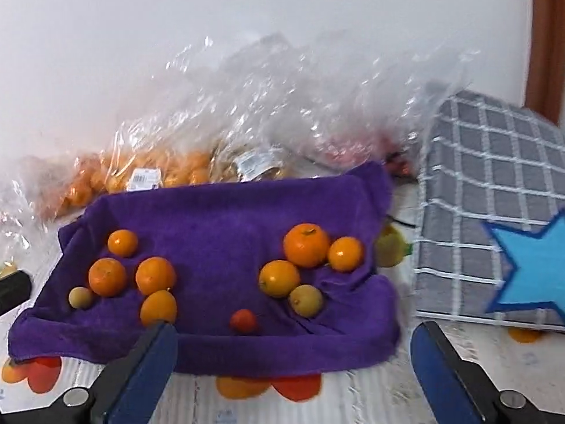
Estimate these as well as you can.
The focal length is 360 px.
If this image were projected onto a thin translucent screen, which side of the blue star at 553,274 would the round orange at 304,242 seem to be on, left or right, to someone standing behind the screen? Format: JSON
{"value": "right"}
If image x increased to the left instead, would the x of the blue star at 553,274 minus the x of the round orange at 304,242 be negative or positive? Format: JSON
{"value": "negative"}
